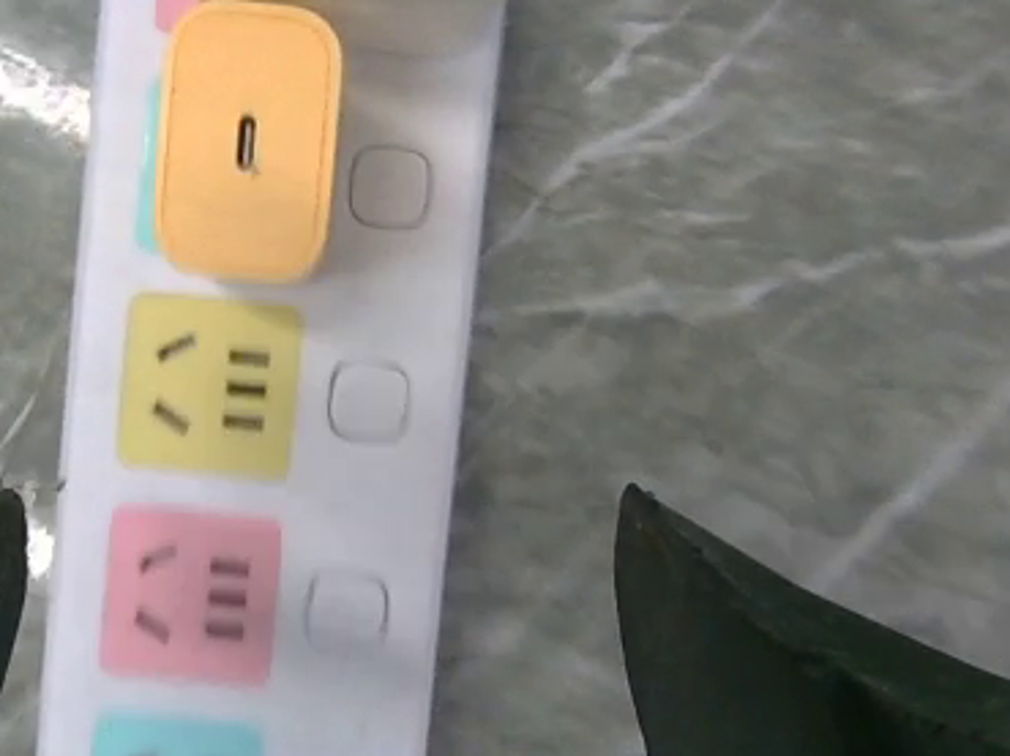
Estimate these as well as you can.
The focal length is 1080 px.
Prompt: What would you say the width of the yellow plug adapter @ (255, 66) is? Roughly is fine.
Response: Approximately 3cm.

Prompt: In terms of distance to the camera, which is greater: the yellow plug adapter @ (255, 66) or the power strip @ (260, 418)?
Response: The power strip.

